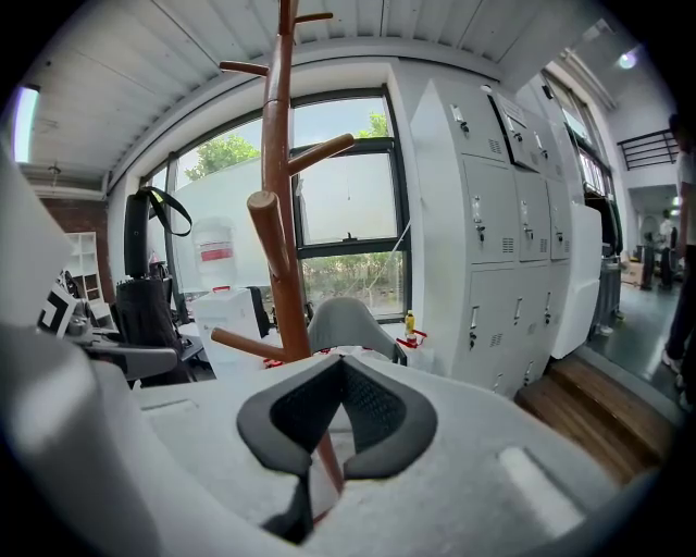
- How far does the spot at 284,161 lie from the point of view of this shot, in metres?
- approx. 0.147 metres
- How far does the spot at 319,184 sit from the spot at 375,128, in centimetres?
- approx. 71.0 centimetres
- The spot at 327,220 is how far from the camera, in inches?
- approx. 50.1 inches
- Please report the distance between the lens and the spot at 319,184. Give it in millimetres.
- approx. 1223 millimetres
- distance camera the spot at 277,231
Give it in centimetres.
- approx. 10.0 centimetres
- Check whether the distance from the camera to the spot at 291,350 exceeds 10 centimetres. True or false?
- true
